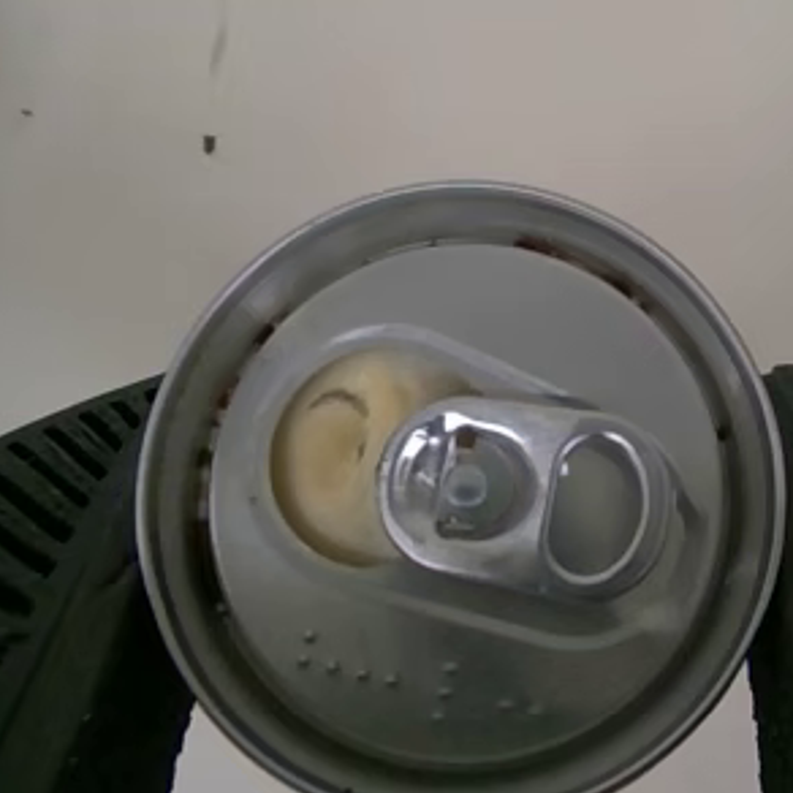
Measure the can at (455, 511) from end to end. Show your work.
True size ≈ 6.0 cm
Opposite edges: (231, 736), (690, 277)
Apparent size = sqrt((690 - 231)^2 + (736 - 277)^2) = 649 px
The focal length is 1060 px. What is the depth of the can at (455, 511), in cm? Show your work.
Distance = focal length * true size / apparent size = 1060 * 6.0 / 649 = 9.8 cm
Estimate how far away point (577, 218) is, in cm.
10.7
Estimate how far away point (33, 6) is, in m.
0.344
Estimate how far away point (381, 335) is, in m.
0.102
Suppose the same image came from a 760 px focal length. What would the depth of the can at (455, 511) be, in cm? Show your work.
Distance = focal length * true size / apparent size = 760 * 6.0 / 649 = 7.0 cm
